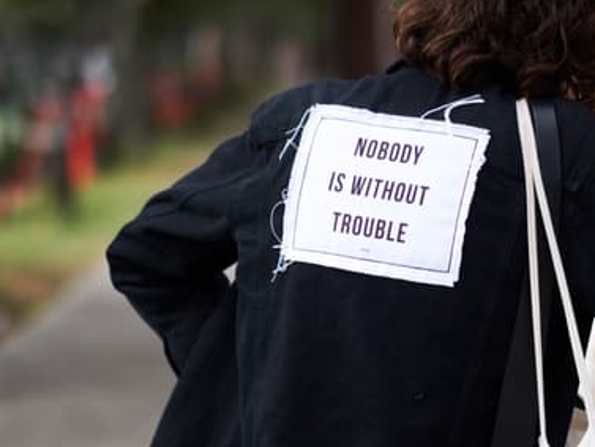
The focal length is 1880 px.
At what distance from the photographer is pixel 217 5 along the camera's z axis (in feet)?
124

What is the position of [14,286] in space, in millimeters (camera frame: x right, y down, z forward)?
(-2203, 494, 14798)

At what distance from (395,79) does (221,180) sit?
0.28 meters

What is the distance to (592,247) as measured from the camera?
221 cm

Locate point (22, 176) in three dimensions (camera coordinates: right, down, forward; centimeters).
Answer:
(-371, -64, 2569)

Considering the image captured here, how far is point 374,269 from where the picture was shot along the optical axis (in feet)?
7.55

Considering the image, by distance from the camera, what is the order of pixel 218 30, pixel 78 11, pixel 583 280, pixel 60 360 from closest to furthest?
pixel 583 280 < pixel 60 360 < pixel 78 11 < pixel 218 30

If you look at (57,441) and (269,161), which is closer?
(269,161)

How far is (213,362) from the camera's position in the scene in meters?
2.52

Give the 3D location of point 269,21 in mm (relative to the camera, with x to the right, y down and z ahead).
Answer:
(-689, -4931, 46134)

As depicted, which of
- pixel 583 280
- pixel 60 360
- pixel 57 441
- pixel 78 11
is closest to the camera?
pixel 583 280

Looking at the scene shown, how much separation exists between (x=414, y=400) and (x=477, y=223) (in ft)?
0.75

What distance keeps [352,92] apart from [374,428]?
17.2 inches

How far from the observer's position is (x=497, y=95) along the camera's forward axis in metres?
2.31

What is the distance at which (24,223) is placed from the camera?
20299mm

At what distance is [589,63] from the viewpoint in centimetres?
232

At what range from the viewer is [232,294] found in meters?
2.55

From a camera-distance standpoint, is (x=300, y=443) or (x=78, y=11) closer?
(x=300, y=443)

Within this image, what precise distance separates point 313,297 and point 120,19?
2655 centimetres

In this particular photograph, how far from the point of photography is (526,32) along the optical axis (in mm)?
2293

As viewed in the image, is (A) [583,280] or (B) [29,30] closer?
(A) [583,280]

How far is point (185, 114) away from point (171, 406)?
4100cm

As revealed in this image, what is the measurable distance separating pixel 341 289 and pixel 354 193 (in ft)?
0.41
